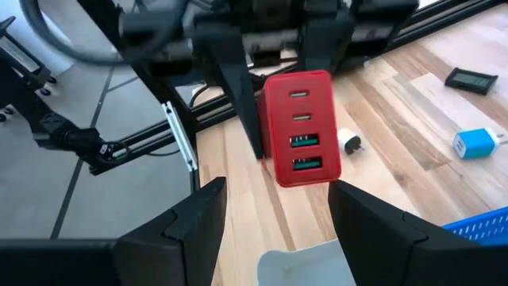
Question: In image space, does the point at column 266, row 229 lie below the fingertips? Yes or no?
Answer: Yes.

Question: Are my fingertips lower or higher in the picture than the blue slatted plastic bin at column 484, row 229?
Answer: Higher.

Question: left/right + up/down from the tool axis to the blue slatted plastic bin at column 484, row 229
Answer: 25.1 cm right, then 13.6 cm down.

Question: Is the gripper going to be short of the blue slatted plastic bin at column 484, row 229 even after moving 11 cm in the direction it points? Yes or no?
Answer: Yes.

